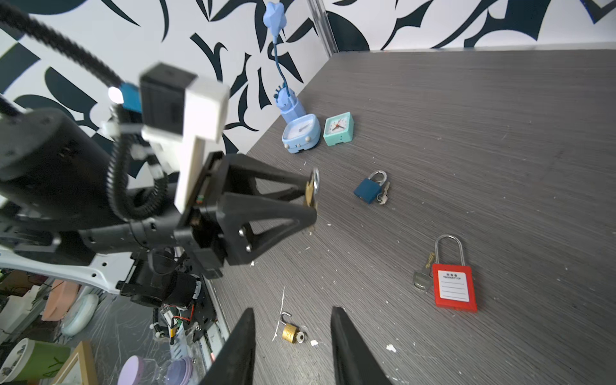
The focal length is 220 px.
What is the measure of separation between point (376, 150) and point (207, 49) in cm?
51.9

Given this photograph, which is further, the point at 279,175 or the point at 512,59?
the point at 512,59

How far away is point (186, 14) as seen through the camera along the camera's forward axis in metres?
0.54

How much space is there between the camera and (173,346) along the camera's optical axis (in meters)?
0.43

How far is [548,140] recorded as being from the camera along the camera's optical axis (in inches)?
11.71

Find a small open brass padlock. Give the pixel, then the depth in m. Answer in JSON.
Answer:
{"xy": [290, 331], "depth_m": 0.330}

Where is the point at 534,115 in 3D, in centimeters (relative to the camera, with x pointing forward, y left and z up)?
(32.4, -35.9, 11.2)

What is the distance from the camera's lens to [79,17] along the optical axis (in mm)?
442

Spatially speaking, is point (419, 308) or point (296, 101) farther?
point (296, 101)

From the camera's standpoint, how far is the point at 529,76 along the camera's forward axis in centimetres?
35.8

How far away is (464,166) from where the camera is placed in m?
0.34

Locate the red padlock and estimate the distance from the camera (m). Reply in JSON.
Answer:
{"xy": [455, 286], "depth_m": 0.251}

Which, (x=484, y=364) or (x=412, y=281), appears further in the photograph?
(x=412, y=281)

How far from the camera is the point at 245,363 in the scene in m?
0.08

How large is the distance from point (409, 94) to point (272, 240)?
0.46 m

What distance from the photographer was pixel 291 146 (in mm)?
529

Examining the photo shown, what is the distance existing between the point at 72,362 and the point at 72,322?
10.8 cm

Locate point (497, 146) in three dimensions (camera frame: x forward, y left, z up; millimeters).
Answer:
(327, -307, 68)

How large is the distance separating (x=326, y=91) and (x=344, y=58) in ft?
0.47
